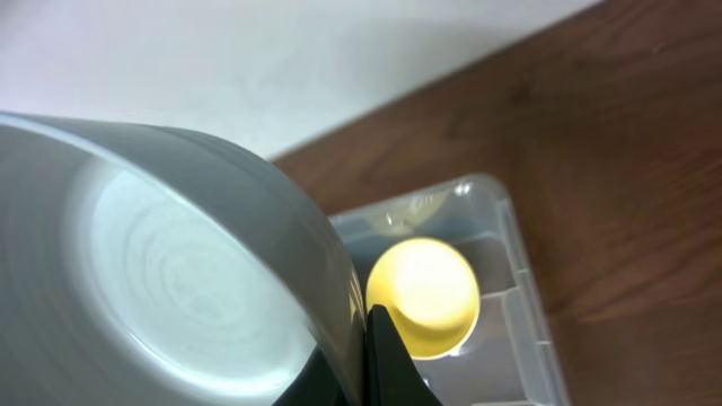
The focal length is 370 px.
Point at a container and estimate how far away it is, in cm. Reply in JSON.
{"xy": [500, 371], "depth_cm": 37.3}
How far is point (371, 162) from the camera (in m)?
0.53
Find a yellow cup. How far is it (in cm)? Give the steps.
Location: (422, 281)
Opposite edges: (387, 250), (466, 338)
Apparent span = sqrt((466 - 387)**2 + (338 - 250)**2) = 118 px
Real span ~ 12.0 cm
Distance from the camera = focal length * real span / apparent span = 370 * 12.0 / 118 = 37.6 cm
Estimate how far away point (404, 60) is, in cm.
45.3
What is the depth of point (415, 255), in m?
0.41
